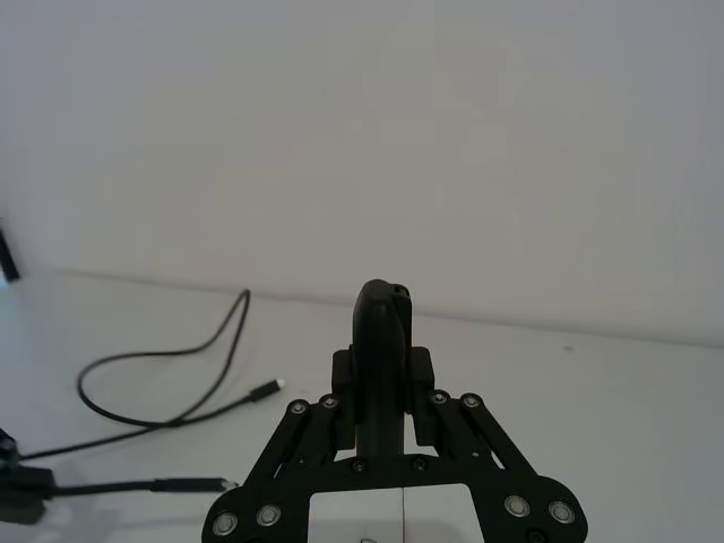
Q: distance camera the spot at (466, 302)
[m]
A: 0.54 metres
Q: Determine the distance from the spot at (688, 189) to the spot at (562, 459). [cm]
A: 28 centimetres
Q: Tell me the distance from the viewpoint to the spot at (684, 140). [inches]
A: 16 inches
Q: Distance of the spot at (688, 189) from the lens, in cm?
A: 42 centimetres
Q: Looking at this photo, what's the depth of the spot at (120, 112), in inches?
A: 22 inches
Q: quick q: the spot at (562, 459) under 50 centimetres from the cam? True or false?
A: true
